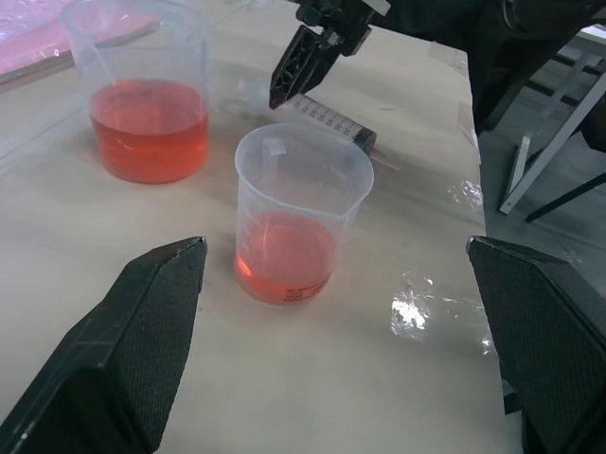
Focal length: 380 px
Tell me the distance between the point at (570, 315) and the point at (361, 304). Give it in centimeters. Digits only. 17.3
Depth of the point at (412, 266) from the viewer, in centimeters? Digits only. 26.5
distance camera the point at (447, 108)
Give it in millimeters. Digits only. 452
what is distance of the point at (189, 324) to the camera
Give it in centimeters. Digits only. 8.5
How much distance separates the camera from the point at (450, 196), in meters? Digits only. 0.333
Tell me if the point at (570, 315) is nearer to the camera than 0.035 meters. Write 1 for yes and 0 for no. 0
